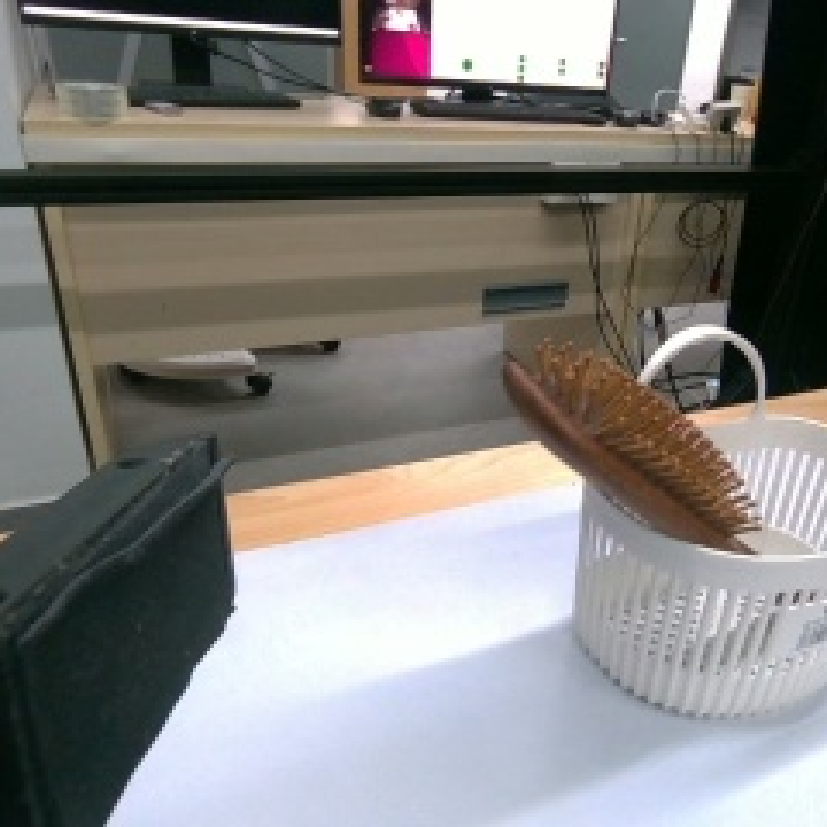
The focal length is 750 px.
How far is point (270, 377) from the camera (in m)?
1.97
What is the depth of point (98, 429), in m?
1.36
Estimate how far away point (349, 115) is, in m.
1.47
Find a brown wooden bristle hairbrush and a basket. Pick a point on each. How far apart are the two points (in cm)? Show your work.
Brown wooden bristle hairbrush: pixel (611, 429), depth ~ 28.2 cm
Basket: pixel (718, 628), depth ~ 31.8 cm
Gap in the image plane ~ 10.0 cm
Depth gap = 31.8 - 28.2 = 3.6 cm
Distance = sqrt(gap in the image plane**2 + depth gap**2) = sqrt(10.0**2 + 3.6**2) = 10.6 cm
